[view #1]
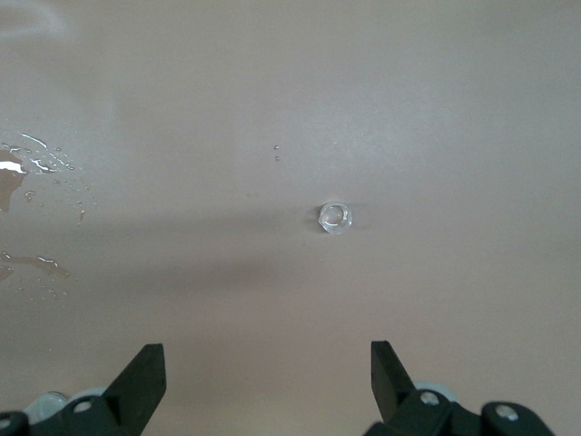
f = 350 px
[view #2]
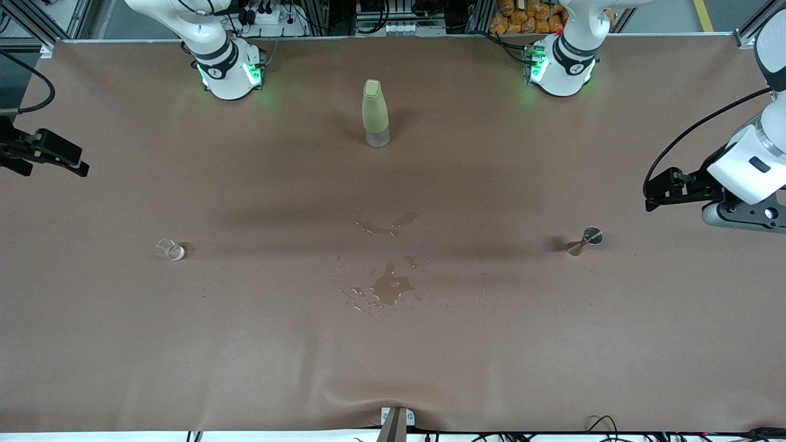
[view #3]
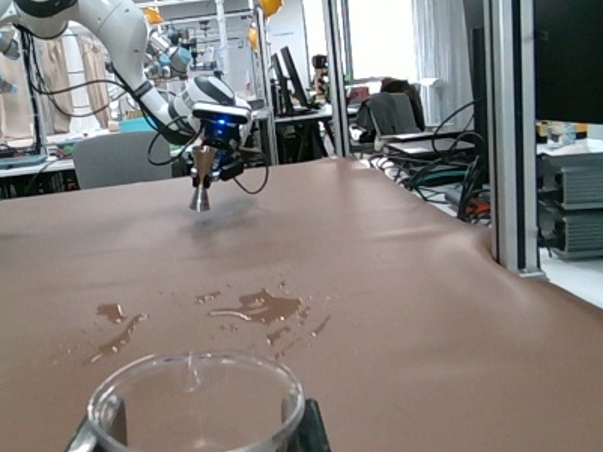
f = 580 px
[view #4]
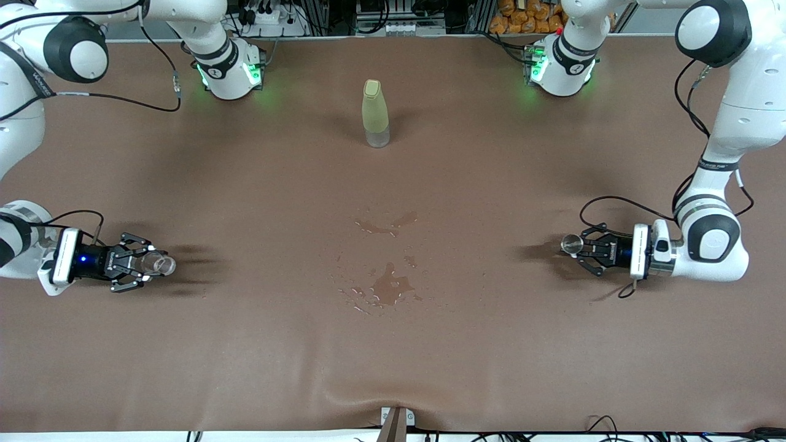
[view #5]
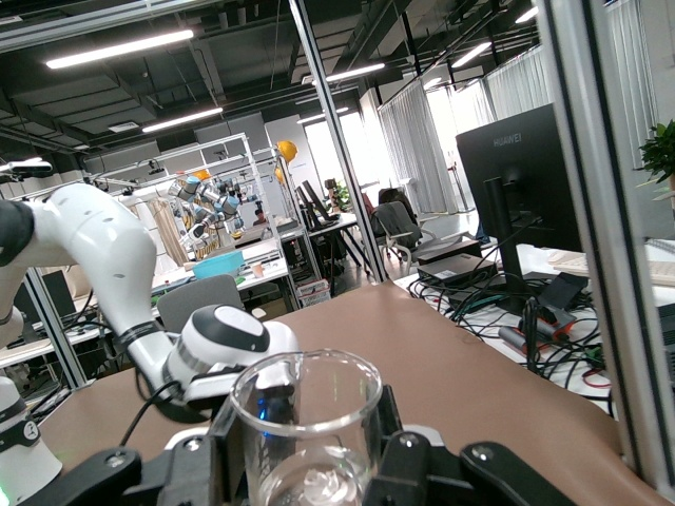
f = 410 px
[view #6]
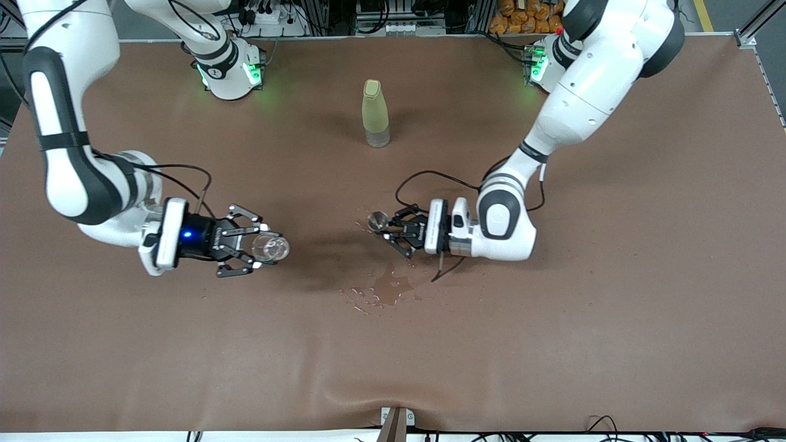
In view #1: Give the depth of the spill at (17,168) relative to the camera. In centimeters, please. 62.3 centimetres
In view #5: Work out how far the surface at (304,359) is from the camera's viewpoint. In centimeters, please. 16.3 centimetres
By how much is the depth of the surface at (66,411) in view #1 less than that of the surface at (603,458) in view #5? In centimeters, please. 39.5 centimetres
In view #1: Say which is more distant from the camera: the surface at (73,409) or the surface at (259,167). the surface at (259,167)
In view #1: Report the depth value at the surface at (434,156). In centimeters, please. 60.7 centimetres
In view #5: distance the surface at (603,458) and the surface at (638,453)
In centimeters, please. 6.1 centimetres
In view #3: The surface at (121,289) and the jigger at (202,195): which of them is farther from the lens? the jigger at (202,195)
